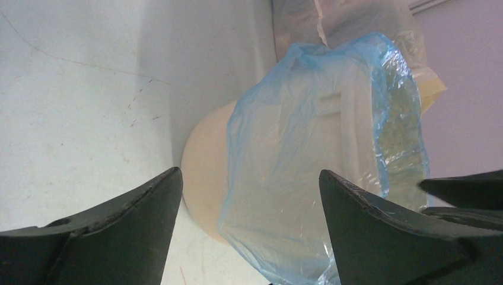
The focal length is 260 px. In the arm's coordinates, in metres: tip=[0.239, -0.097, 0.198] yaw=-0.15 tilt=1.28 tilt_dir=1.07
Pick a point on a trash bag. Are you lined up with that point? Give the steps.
Trash bag: pixel (329, 22)
Where the gripper would land if it went straight down: (115, 188)
Offset right in the picture ~ 0.277 m
Offset up in the picture ~ 0.305 m
Picture right, in the arm's axes = (cos(yaw), sin(yaw)) = (cos(-0.15), sin(-0.15)) = (0.989, -0.149)
Picture up, in the arm's axes = (-sin(yaw), cos(yaw)) = (0.149, 0.989)
Move = offset right * picture right + offset up * picture up = 0.277 * (0.989, -0.149) + 0.305 * (0.149, 0.989) = (0.319, 0.260) m
Target = tip + move = (0.239, -0.097) + (0.319, 0.260) = (0.558, 0.163) m
Length of the move = sqrt(0.319**2 + 0.260**2) = 0.412 m
Lined up (within 0.02 m)? 0.412 >= 0.02, so no
